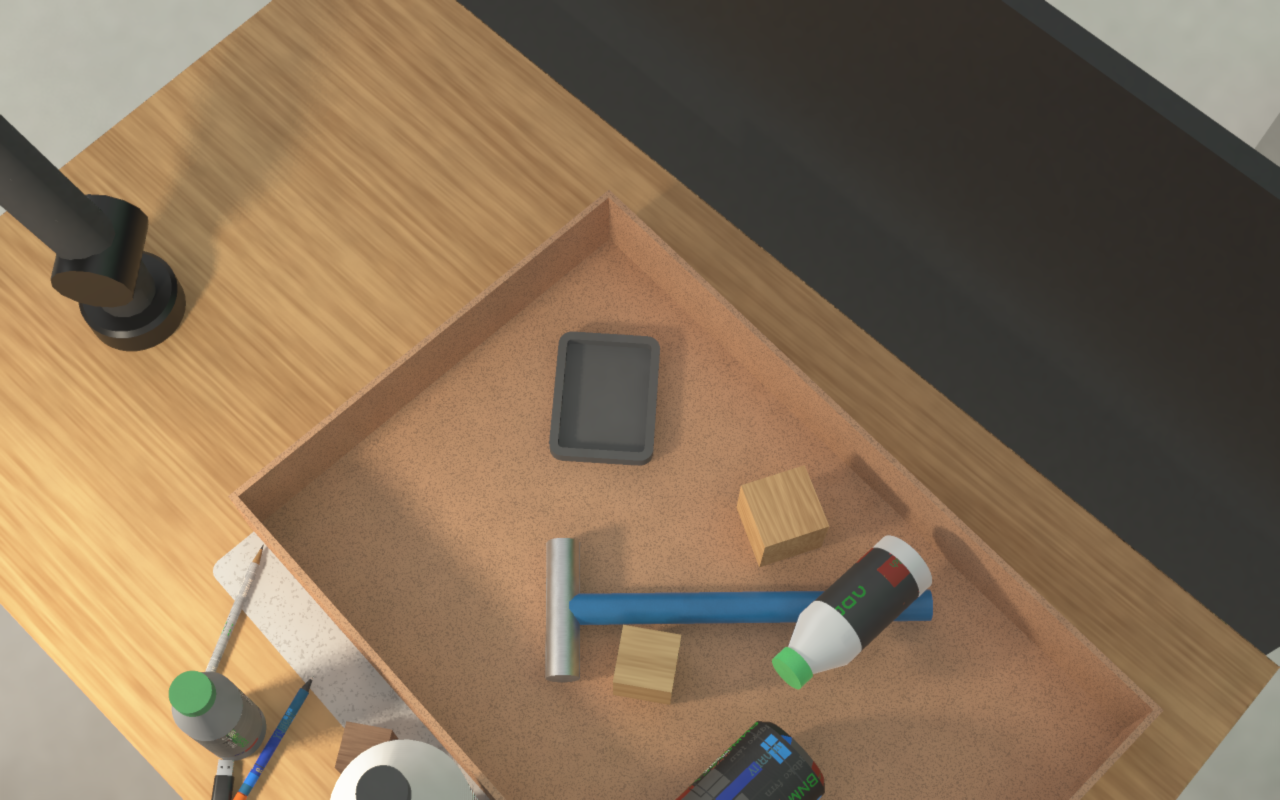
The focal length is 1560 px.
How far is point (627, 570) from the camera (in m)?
1.254
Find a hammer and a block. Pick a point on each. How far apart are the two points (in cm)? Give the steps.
Hammer: pixel (656, 608), depth ≈ 121.6 cm
Block: pixel (782, 516), depth ≈ 121.6 cm
Difference in the image plane ≈ 12.2 cm
Depth difference = 121.6 - 121.6 = 0.0 cm
Total distance = sqrt(difference in the image plane^2 + depth difference^2) = sqrt(12.2^2 + 0.0^2) = 12.2 cm
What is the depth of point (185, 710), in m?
1.076
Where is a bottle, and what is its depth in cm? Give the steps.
Location: (853, 611)
Edge pixels: (782, 678), (916, 552)
Size in pixels = sqrt((916 - 782)^2 + (678 - 552)^2) = 184 px
Physical size ≈ 14.1 cm
Depth = focal length * physical size / size in pixels = 1560 * 14.1 / 184 = 119.5 cm
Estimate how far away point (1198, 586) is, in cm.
141.0
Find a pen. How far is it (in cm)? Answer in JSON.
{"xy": [234, 613], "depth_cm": 123.3}
